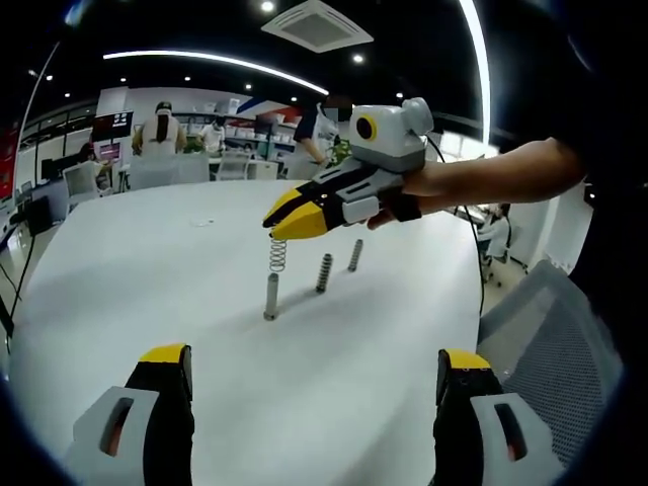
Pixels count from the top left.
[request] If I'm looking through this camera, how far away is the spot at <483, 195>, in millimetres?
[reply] 195 millimetres.
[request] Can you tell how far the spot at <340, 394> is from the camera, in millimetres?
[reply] 161 millimetres.
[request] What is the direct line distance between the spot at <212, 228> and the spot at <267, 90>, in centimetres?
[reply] 563.0 centimetres.
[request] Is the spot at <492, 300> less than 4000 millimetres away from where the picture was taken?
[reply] Yes.
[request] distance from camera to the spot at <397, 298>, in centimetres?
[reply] 32.3 centimetres.
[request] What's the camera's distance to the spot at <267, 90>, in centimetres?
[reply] 421.1 centimetres.
